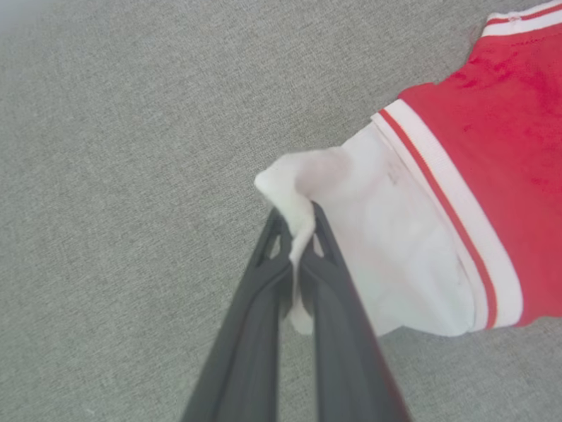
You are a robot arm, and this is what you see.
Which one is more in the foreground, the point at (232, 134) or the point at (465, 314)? point at (465, 314)
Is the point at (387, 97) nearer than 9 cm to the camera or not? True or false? False.
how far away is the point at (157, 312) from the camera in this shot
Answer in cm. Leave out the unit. 19.2
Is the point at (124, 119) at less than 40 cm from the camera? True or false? True.
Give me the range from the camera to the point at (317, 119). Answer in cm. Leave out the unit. 18.7
